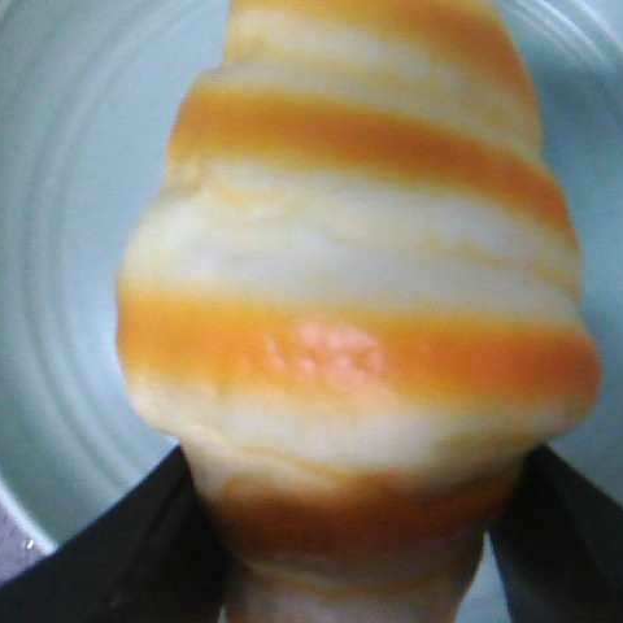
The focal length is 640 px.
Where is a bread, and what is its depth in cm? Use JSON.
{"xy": [353, 334], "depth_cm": 7.9}
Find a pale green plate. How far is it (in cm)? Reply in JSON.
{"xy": [68, 90], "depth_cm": 15.8}
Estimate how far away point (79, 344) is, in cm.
16.4
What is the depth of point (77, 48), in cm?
15.6
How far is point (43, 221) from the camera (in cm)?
16.2
